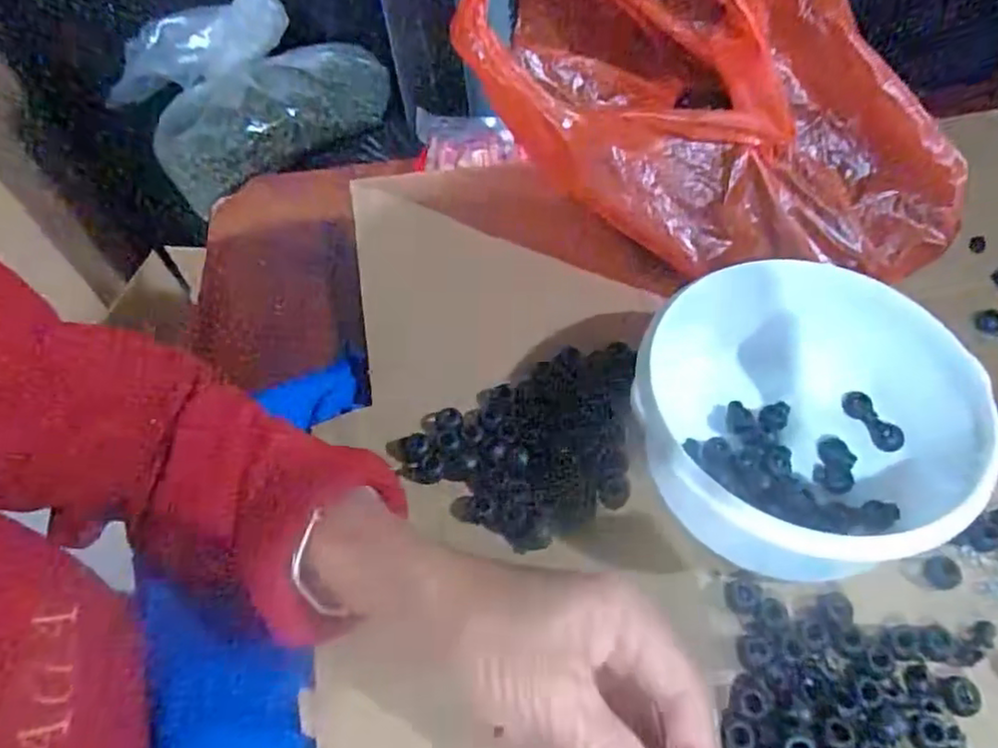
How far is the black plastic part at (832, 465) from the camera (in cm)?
35.9
